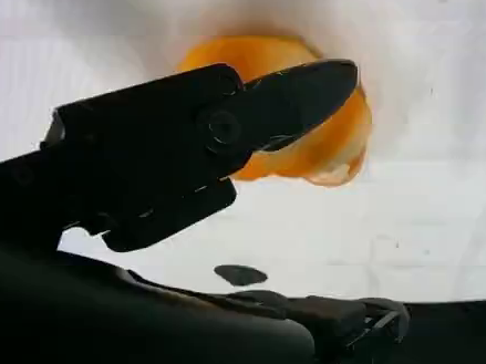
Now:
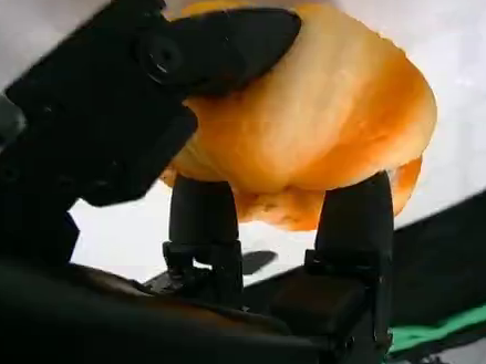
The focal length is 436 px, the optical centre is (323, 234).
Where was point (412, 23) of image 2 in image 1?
[468, 144]
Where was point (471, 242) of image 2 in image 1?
[443, 344]
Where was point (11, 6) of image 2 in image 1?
[181, 12]
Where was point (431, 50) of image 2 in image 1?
[475, 169]
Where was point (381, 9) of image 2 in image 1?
[448, 124]
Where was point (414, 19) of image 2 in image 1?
[471, 142]
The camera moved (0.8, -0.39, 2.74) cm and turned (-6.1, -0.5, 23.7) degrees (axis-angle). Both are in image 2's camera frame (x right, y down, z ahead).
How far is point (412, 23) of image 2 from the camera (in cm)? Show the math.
Same point in image 1: (468, 144)
Lens distortion: small
Corrected for the turn = (468, 144) rotated by (6.1, 0.5, -23.7) degrees = (417, 41)
Disparity in y = 41 - 23 = 18 px
Pixels from centre = 41 - 234 = -193 px
Depth = (focal length * move down - pixels from centre * move ahead) / disparity = (436 * (-0.39) - (-193) * 2.74) / 18 = (-170.04 - (-528.82)) / 18 = 358.78 / 18 = 19.9 cm
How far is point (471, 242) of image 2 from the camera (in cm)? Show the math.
Same point in image 1: (443, 344)
Lens distortion: small
Corrected for the turn = (443, 344) rotated by (6.1, 0.5, -23.7) degrees = (470, 240)
Disparity in y = 240 - 242 = -2 px, too small to triangulate
Estimated depth ≈ 79.2 cm
